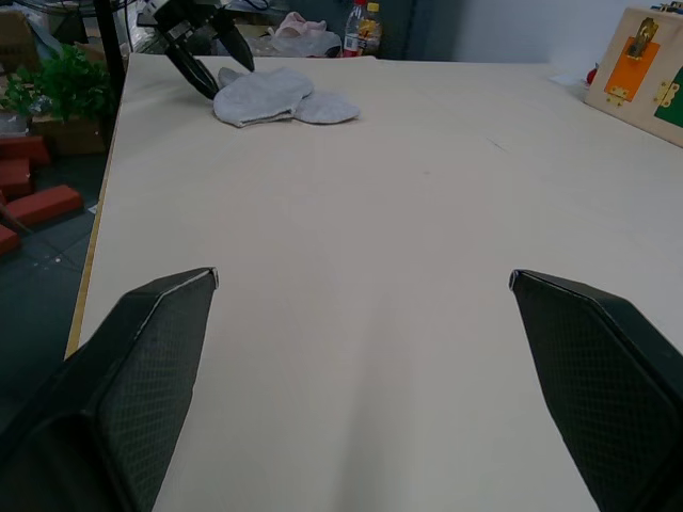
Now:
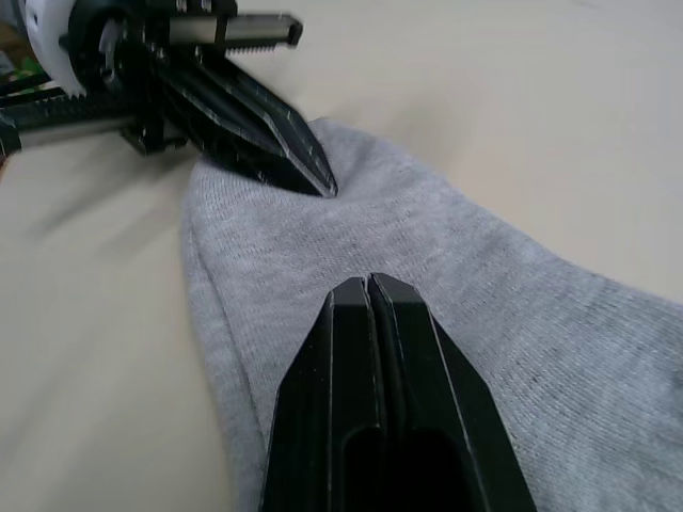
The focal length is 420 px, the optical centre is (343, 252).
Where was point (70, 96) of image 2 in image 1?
moved
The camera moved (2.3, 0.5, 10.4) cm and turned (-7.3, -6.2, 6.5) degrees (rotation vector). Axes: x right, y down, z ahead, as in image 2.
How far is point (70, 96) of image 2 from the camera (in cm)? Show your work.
Same point in image 1: it moved, so can't triangulate
Depth ≈ 13.8 cm
